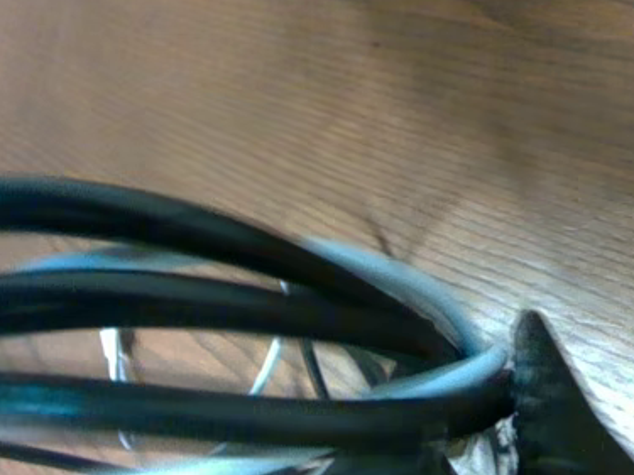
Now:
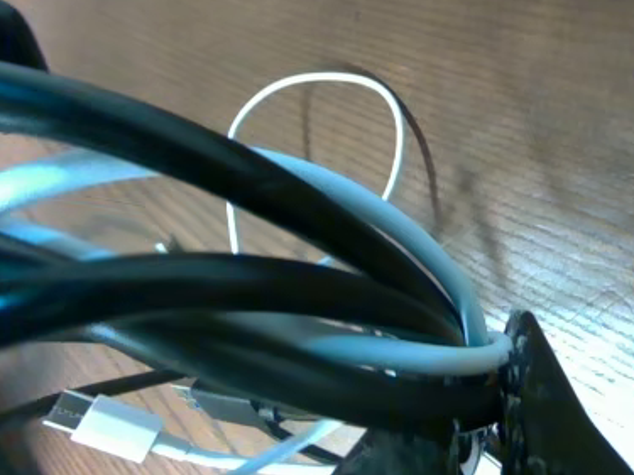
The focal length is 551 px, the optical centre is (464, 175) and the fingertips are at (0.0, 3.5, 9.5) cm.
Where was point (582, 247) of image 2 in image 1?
[525, 297]
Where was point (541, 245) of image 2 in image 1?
[486, 295]
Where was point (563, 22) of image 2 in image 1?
[502, 84]
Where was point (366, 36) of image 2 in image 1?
[317, 92]
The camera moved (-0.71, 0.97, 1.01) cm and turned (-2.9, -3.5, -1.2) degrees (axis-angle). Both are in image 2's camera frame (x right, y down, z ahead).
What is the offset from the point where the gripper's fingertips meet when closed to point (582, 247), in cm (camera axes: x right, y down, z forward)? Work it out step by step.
In image 1: (525, 297)
Lens distortion: small
Without the rotation = (525, 297) rotated by (2.9, 3.5, 1.2) degrees = (556, 271)
Parallax in x = 556 - 582 = -26 px
Pixels from centre = 556 - 464 = 92 px
Depth = (focal length * move right - pixels from centre * move ahead) / parallax = (551 * (-0.71) - 92 * 1.01) / (-26) = (-391.21 - 92.92) / (-26) = -484.13 / (-26) = 18.6 cm
Right of the camera = (x - centre x) * depth / focal length = (582 - 464) * 18.6 / 551 = 4.0 cm
Down from the camera = (y - centre y) * depth / focal length = (247 - 175) * 18.6 / 551 = 2.4 cm
From the fingertips = (right, down, depth) - fingertips = (4.0, 2.4, 18.6) - (0.0, 3.5, 9.5) = (4.0, -1.1, 9.1) cm
Would closing now pinch that exact spot? no
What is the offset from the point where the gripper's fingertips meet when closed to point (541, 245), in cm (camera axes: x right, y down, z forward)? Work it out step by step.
In image 1: (486, 295)
Lens distortion: small
Without the rotation = (486, 295) rotated by (2.9, 3.5, 1.2) degrees = (517, 267)
Parallax in x = 517 - 541 = -24 px
Pixels from centre = 517 - 464 = 53 px
Depth = (focal length * move right - pixels from centre * move ahead) / parallax = (551 * (-0.71) - 53 * 1.01) / (-24) = (-391.21 - 53.53) / (-24) = -444.74 / (-24) = 18.5 cm
Right of the camera = (x - centre x) * depth / focal length = (541 - 464) * 18.5 / 551 = 2.6 cm
Down from the camera = (y - centre y) * depth / focal length = (245 - 175) * 18.5 / 551 = 2.4 cm
From the fingertips = (right, down, depth) - fingertips = (2.6, 2.4, 18.5) - (0.0, 3.5, 9.5) = (2.6, -1.1, 9.0) cm
Would closing now pinch that exact spot? no
